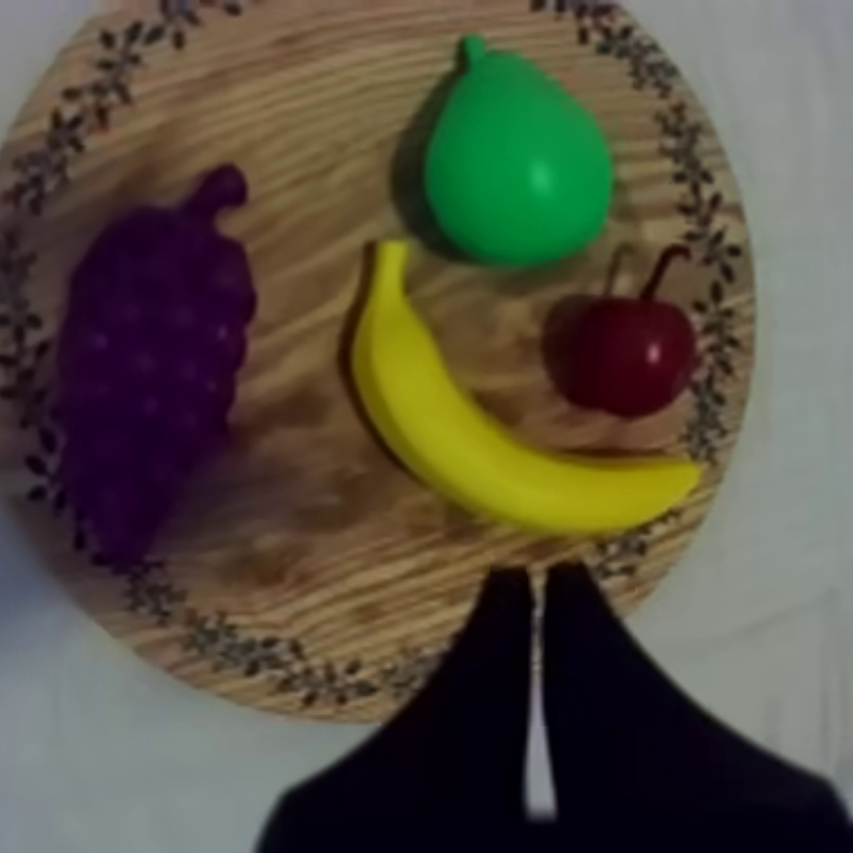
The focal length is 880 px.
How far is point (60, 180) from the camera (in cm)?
28.7
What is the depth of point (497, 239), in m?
0.311
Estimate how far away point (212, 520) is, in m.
0.325
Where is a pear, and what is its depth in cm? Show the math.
Location: (513, 166)
Edges: (430, 130), (611, 198)
Size in the image = √((611 - 430)² + (198 - 130)²) = 193 px
Real size ≈ 7.2 cm
Distance from the camera = focal length × real size / size in the image = 880 × 7.2 / 193 = 32.8 cm
